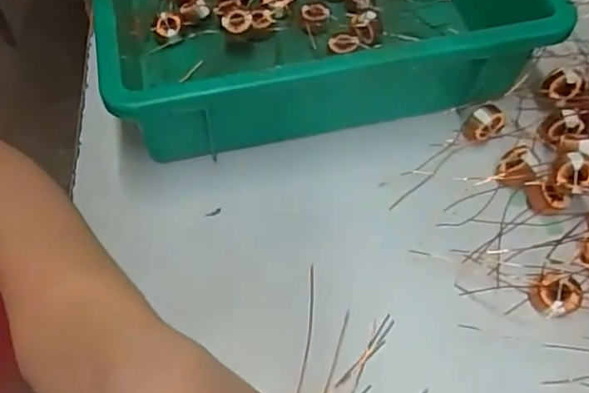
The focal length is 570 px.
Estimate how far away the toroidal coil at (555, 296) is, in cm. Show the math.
Opposite edges: (527, 293), (583, 293)
Real span ≈ 3.1 cm
Span in the image = 583 - 527 = 56 px
Distance from the camera = focal length * real span / span in the image = 570 * 3.1 / 56 = 31.6 cm
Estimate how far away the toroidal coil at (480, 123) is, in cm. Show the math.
Opposite edges: (462, 124), (505, 124)
Real span ≈ 2.9 cm
Span in the image = 505 - 462 = 43 px
Distance from the camera = focal length * real span / span in the image = 570 * 2.9 / 43 = 38.4 cm
